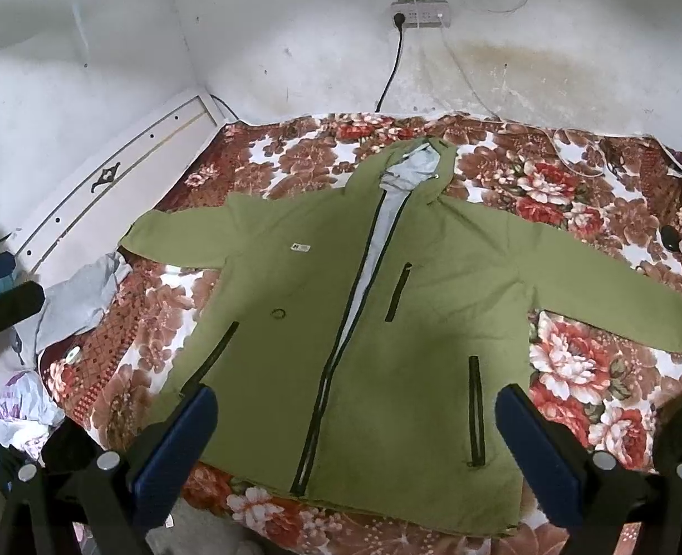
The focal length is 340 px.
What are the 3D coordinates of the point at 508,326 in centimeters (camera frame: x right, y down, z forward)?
(29.9, 8.6, 55.7)

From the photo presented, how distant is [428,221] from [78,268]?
3.613 feet

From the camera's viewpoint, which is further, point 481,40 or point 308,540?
point 481,40

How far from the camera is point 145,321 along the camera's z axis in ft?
2.419

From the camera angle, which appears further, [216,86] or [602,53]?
[216,86]

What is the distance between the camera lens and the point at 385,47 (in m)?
0.957

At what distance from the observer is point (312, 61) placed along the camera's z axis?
1.088 m

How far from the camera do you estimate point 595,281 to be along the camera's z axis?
0.597 metres

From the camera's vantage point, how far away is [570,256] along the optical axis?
648 millimetres

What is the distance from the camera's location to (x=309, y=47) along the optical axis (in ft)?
3.435

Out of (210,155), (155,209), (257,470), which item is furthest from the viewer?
(210,155)

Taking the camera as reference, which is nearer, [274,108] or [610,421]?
[610,421]

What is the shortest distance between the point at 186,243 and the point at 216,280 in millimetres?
225

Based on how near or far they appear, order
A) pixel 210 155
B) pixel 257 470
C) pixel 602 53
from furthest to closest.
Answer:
pixel 210 155 > pixel 602 53 > pixel 257 470

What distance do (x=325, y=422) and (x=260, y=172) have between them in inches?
35.05

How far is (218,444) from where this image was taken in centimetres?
49.5

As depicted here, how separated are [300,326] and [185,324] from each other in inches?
10.98

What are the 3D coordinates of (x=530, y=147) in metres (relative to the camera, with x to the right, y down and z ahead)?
(0.583, -0.412, 0.895)

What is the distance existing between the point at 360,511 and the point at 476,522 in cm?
16.2

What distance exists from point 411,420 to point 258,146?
1112 mm

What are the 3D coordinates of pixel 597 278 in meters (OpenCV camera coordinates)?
(0.564, -0.006, 0.601)

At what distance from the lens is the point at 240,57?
1153 millimetres

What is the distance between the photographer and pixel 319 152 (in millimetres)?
1114
